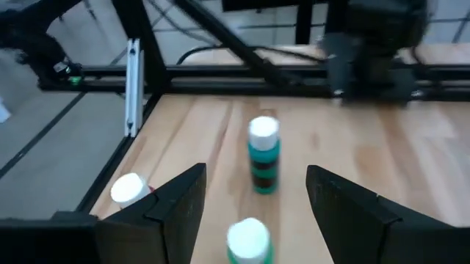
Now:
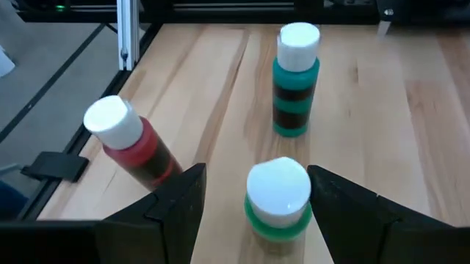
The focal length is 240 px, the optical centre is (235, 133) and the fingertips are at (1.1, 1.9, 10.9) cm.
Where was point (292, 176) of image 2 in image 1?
[257, 232]
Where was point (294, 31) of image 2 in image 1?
[259, 124]
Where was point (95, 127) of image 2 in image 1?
[118, 198]
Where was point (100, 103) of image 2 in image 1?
[123, 180]
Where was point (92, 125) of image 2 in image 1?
[116, 197]
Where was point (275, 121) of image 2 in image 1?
[252, 182]
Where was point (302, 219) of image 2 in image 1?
[266, 261]
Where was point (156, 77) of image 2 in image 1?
[155, 142]
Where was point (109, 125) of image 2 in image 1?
[130, 197]
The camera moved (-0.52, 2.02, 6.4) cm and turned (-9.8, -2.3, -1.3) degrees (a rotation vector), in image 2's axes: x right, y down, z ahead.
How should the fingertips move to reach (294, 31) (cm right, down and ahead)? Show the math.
Same point in image 1: (259, 124)
Lens distortion: small
Corrected for the turn = (259, 124) rotated by (9.8, 2.3, 1.3) degrees = (270, 83)
Shift in y = 83 - 31 = 52 px
Pixels from centre = 83 - 133 = -50 px
Depth = (focal length * move down - pixels from centre * move ahead) / shift = (240 * 2.02 - (-50) * 6.4) / 52 = (484.8 - (-320)) / 52 = 804.8 / 52 = 15.5 cm
Right of the camera = (x - centre x) * depth / focal length = (294 - 235) * 15.5 / 240 = 3.8 cm
Down from the camera = (y - centre y) * depth / focal length = (31 - 133) * 15.5 / 240 = -6.6 cm
From the fingertips = (right, down, depth) - fingertips = (3.8, -6.6, 15.5) - (1.1, 1.9, 10.9) = (2.7, -8.5, 4.6) cm
Between the fingers? no
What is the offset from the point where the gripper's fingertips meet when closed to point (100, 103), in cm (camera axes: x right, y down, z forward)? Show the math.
Same point in image 1: (123, 180)
Lens distortion: small
Corrected for the turn = (123, 180) rotated by (9.8, 2.3, 1.3) degrees = (136, 136)
Shift in x = 136 - 100 = 36 px
Pixels from centre = 136 - 235 = -99 px
Depth = (focal length * move right - pixels from centre * move ahead) / shift = (240 * (-0.52) - (-99) * 6.4) / 36 = (-124.8 - (-633.6)) / 36 = 508.8 / 36 = 14.1 cm
Right of the camera = (x - centre x) * depth / focal length = (100 - 235) * 14.1 / 240 = -7.9 cm
Down from the camera = (y - centre y) * depth / focal length = (103 - 133) * 14.1 / 240 = -1.8 cm
From the fingertips = (right, down, depth) - fingertips = (-7.9, -1.8, 14.1) - (1.1, 1.9, 10.9) = (-9.0, -3.7, 3.2) cm
Between the fingers? no
